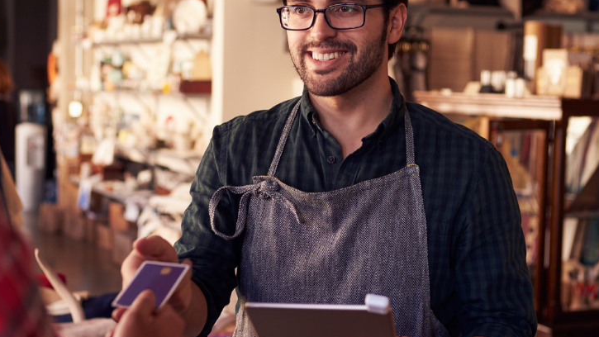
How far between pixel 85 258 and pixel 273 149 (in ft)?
17.4

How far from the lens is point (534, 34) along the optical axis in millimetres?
4036

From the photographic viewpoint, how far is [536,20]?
6.01 m

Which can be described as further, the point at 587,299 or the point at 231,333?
the point at 587,299

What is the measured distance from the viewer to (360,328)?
1.24 metres

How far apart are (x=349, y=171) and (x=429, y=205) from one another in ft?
0.69

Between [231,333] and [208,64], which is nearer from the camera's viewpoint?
[231,333]

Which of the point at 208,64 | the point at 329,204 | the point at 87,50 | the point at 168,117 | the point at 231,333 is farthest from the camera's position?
the point at 87,50

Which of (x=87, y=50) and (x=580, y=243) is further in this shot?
(x=87, y=50)

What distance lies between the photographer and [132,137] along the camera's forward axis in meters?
6.99

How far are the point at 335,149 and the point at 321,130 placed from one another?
0.06 meters

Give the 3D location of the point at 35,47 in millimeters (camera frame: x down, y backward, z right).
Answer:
(-1946, -11254, -4237)

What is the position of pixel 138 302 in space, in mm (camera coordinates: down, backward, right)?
(186, -976, -223)

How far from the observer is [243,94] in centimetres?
534

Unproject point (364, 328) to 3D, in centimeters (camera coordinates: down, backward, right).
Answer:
(28, -124, 11)

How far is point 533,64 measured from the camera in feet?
13.3

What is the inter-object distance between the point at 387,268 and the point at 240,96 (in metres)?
3.87

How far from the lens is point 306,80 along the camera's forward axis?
1728 mm

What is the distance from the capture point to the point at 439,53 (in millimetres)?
5288

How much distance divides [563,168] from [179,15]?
3.65 metres

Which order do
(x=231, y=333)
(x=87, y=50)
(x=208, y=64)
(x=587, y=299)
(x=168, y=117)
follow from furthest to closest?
(x=87, y=50)
(x=168, y=117)
(x=208, y=64)
(x=587, y=299)
(x=231, y=333)

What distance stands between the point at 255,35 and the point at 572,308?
117 inches

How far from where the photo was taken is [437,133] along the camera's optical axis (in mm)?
1728
